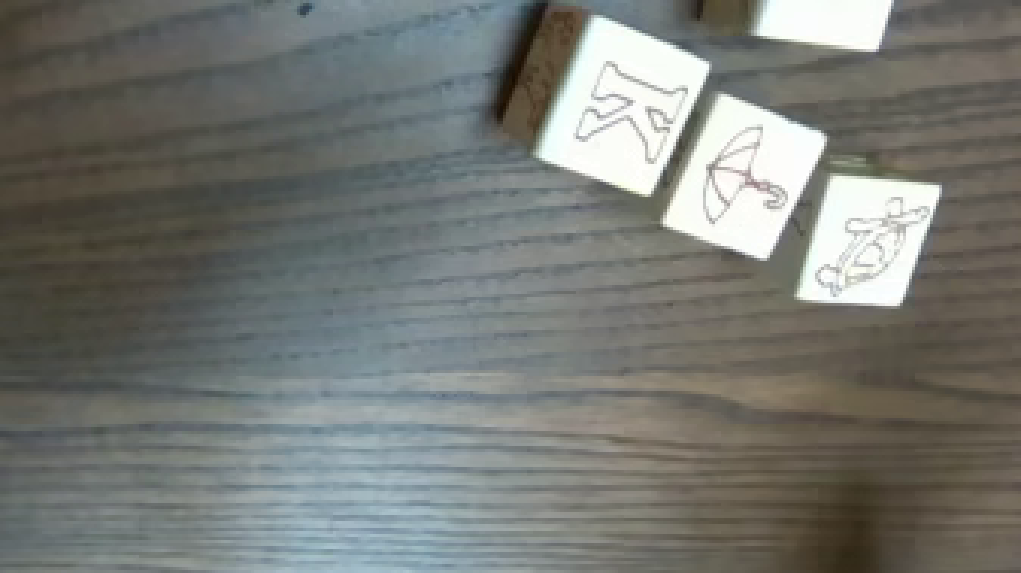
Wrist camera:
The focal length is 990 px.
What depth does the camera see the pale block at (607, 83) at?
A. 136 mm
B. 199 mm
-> B
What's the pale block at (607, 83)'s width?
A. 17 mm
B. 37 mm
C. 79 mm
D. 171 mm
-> B
